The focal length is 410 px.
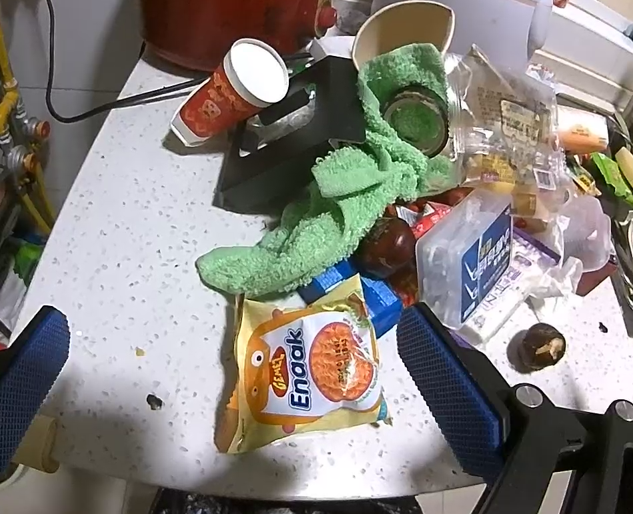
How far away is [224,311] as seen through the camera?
0.260m

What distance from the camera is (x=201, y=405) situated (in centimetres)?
22.3

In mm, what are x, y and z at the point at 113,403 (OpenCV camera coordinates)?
(-114, 90, 209)

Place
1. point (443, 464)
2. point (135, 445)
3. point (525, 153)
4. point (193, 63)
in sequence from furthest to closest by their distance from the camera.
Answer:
point (193, 63) → point (525, 153) → point (443, 464) → point (135, 445)

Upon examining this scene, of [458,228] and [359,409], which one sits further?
[458,228]

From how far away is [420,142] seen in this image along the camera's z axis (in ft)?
0.882

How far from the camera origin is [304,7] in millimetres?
353

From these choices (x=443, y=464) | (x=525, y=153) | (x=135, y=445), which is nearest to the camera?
(x=135, y=445)

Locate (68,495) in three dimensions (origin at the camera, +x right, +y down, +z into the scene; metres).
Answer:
(-0.549, 0.613, 0.738)

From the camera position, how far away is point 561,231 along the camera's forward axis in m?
0.302

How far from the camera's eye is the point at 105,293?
0.245 meters

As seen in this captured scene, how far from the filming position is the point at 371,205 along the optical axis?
9.96 inches

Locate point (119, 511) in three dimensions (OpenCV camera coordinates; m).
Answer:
(-0.419, 0.630, 0.759)

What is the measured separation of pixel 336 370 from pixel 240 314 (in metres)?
0.068

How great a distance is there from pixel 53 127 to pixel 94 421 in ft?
2.292

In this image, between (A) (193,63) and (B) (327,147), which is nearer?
(B) (327,147)

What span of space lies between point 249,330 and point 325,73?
0.606 feet

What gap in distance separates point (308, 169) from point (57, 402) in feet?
0.709

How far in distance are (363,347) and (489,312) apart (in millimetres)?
112

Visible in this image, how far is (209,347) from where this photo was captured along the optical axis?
0.245 m

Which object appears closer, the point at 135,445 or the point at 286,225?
the point at 135,445

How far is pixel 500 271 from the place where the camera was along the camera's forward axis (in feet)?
0.923

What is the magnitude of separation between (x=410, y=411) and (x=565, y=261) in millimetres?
178
